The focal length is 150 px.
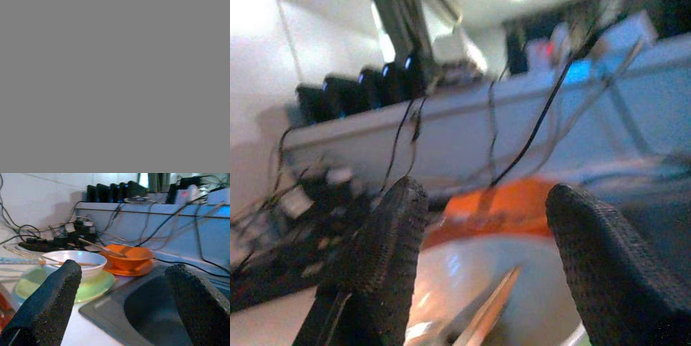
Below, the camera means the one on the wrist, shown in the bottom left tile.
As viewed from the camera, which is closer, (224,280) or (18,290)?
(18,290)

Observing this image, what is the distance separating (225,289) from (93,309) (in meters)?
0.40

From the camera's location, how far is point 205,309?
6.7 centimetres

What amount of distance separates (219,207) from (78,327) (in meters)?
0.52

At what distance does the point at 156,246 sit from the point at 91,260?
1.123 ft

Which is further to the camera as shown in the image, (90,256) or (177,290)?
(90,256)

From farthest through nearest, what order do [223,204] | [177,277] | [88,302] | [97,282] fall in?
1. [223,204]
2. [97,282]
3. [88,302]
4. [177,277]

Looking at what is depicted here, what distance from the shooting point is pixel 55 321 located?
0.06 metres

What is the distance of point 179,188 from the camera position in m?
0.59

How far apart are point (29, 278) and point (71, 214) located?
64.6 centimetres

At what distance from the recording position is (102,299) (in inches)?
12.45

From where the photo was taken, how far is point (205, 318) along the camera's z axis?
0.217ft

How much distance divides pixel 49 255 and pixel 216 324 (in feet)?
1.25

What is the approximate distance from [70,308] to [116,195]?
0.82 metres

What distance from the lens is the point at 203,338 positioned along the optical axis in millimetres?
67

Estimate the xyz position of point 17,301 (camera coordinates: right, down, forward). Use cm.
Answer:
(-19.4, 9.0, 29.4)

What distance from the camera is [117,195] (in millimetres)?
796

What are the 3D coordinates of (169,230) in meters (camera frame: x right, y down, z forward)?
(0.225, -0.106, 0.576)

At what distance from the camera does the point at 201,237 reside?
0.51m

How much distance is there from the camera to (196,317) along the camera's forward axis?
2.80 inches

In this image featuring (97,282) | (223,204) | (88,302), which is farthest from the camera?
(223,204)

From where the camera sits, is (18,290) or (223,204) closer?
(18,290)

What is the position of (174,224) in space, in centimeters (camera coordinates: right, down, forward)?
(23.6, -12.7, 56.0)
